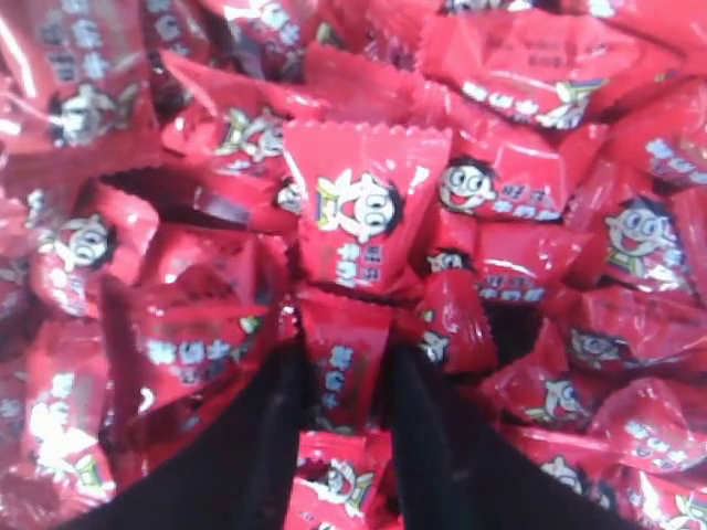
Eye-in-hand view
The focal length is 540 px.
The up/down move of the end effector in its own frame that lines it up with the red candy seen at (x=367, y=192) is 0.045 meters up.
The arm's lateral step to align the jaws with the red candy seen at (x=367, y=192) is 0.003 meters to the right.
